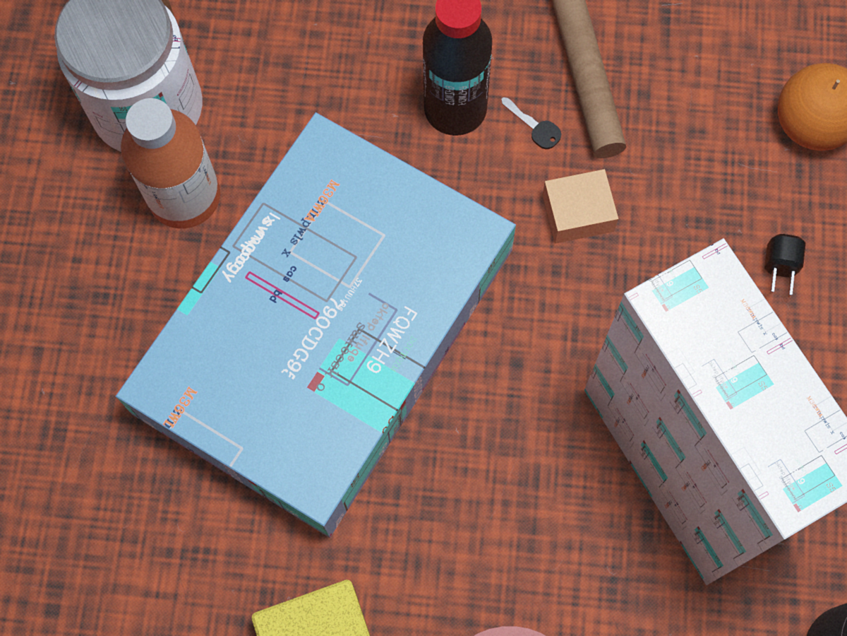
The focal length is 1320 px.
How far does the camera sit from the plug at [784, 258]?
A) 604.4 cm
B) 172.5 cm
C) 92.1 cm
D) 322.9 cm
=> C
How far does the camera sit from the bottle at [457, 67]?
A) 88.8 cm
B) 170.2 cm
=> A
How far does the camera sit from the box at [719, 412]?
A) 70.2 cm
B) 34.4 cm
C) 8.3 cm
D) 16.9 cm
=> A
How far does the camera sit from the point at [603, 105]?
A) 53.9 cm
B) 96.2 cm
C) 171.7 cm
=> B
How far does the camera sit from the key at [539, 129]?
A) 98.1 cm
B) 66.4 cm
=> A
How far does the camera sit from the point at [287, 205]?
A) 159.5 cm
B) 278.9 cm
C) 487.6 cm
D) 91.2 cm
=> D
